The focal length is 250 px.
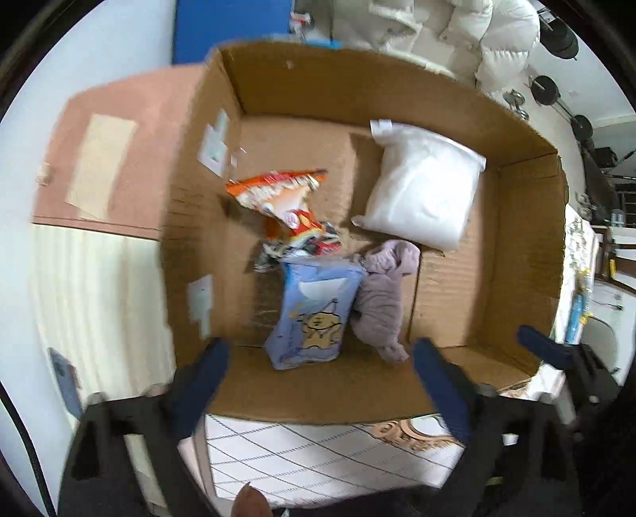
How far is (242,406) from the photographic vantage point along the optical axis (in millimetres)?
151

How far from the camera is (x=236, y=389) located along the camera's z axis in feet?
0.55

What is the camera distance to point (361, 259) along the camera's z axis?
217 mm

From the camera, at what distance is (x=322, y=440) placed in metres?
0.26

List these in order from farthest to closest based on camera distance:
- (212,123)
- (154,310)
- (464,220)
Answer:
1. (154,310)
2. (464,220)
3. (212,123)

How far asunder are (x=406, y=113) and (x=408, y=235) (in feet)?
0.38

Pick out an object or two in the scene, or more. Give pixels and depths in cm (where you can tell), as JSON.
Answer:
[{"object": "blue panel", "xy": [230, 27]}, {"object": "white pillow-like bag", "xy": [421, 187], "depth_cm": 18.1}, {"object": "big open cardboard box", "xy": [524, 238], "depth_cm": 20.3}, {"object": "cartoon bear", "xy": [315, 317], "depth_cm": 19.6}, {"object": "orange snack bag", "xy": [278, 195]}, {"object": "white quilted cover", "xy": [318, 457], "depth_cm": 26.1}]

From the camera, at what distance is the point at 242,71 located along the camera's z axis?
0.14 metres

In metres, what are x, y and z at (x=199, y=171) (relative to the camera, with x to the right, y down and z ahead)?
(-0.083, -0.068, 0.145)

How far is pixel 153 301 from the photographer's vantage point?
0.22 metres

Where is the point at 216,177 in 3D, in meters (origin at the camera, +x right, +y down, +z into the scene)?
(-0.083, -0.074, 0.174)

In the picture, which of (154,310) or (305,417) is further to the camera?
(154,310)

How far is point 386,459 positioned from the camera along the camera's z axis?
274 mm

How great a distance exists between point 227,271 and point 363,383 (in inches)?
6.20

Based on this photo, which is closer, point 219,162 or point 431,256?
point 219,162

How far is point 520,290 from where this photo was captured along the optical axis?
0.21 meters

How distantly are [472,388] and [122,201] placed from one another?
0.34 meters

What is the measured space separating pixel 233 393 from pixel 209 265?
10.3 cm
